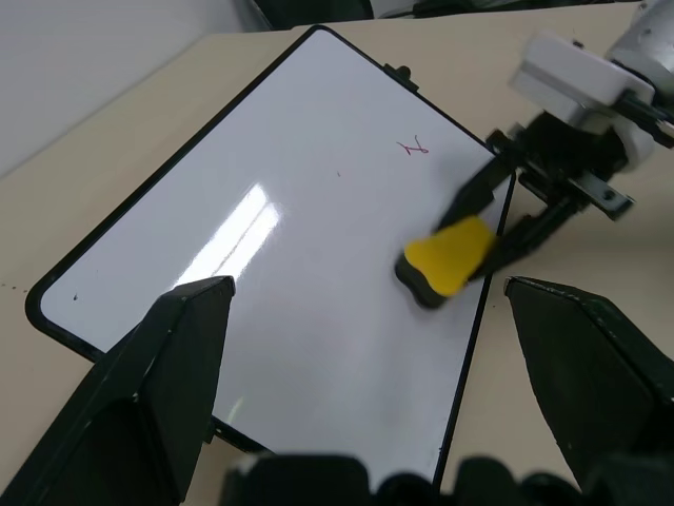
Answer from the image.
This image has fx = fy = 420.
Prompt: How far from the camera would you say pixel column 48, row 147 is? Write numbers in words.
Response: five hundred seventy-five millimetres

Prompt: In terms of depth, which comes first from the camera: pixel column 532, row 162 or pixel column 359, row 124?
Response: pixel column 532, row 162

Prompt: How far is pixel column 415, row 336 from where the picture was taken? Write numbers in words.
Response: two hundred twenty-five millimetres

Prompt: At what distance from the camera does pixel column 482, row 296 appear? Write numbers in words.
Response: two hundred fifty-nine millimetres

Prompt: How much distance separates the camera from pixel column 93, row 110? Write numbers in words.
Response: six hundred eight millimetres

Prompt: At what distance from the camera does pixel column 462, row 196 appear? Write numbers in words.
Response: two hundred forty-five millimetres

